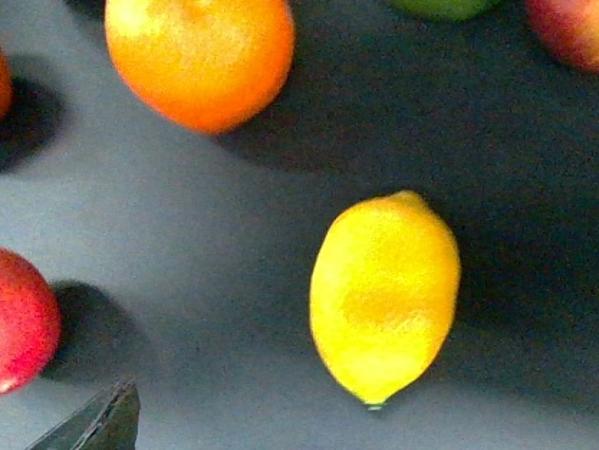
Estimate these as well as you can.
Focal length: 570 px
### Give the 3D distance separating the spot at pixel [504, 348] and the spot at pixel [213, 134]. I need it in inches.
approx. 8.1in

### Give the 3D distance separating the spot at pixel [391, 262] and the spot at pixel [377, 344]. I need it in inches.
approx. 1.3in

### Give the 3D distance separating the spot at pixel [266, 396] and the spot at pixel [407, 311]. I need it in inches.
approx. 3.9in

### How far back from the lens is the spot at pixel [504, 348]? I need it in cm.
approx. 26.1cm

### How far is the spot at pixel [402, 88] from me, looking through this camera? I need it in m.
approx. 0.325m

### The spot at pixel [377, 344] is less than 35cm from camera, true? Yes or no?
yes

